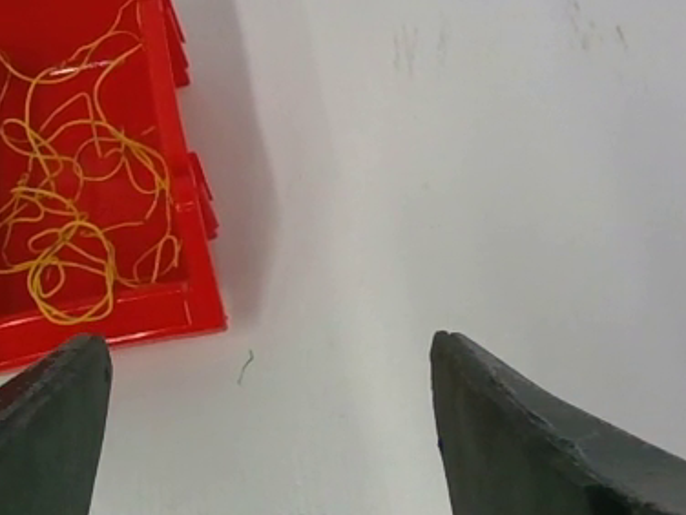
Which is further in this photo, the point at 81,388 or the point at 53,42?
the point at 53,42

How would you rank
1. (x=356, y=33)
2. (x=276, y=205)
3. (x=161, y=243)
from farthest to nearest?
(x=356, y=33) → (x=276, y=205) → (x=161, y=243)

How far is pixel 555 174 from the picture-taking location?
39.9cm

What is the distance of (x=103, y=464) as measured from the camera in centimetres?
35.7

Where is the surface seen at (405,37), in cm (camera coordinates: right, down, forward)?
(3.2, -11.7, 42.5)

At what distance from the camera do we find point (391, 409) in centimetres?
36.4

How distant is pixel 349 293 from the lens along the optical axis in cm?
38.1

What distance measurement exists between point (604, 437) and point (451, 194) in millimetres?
305

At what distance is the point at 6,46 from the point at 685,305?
35.0cm

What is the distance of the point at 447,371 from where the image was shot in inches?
5.35

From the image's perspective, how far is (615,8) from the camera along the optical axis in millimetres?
427

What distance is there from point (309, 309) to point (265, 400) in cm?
4.8

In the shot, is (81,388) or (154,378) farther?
(154,378)

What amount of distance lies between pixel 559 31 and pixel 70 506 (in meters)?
0.377

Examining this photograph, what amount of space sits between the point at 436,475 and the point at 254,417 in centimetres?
8.6

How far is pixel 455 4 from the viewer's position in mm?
431

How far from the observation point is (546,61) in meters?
0.418

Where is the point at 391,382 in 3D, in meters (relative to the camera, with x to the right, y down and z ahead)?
(0.021, 0.058, 0.368)

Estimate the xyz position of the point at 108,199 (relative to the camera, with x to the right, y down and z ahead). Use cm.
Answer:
(-12.0, -2.9, 39.3)

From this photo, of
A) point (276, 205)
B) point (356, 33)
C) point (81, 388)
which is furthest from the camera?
point (356, 33)

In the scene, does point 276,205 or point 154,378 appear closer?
point 154,378

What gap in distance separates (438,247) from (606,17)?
0.157 m

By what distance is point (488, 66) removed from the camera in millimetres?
418
